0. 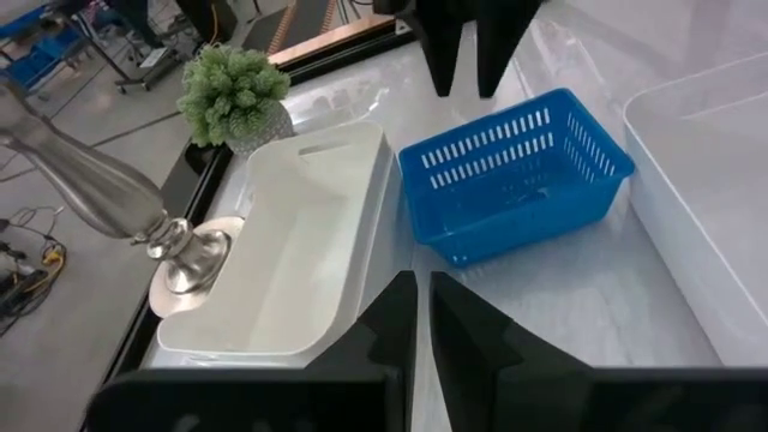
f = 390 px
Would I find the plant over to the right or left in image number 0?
left

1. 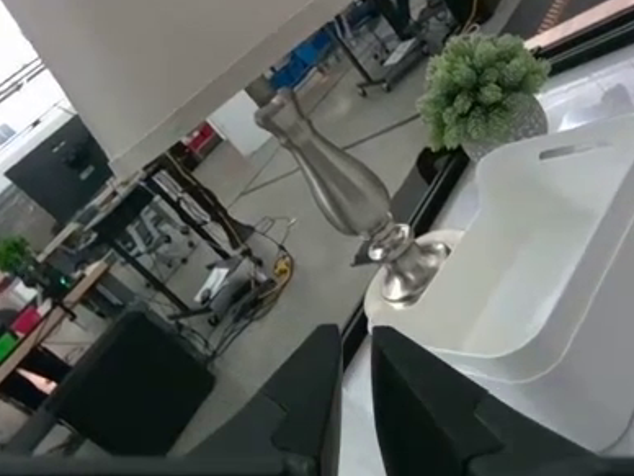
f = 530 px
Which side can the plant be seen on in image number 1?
right

